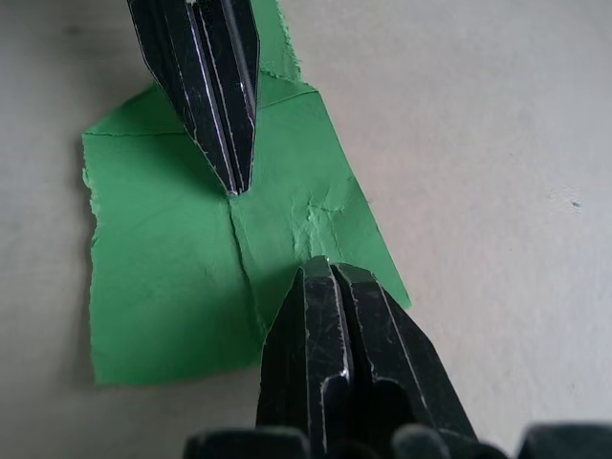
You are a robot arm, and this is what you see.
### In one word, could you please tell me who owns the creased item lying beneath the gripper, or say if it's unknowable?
Unknowable

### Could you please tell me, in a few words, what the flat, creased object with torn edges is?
A torn piece of green paper or card.

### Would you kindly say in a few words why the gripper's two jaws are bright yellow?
They aren't yellow; they're black.

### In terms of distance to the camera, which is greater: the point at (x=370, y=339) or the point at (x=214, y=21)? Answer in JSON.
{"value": "point at (x=214, y=21)"}

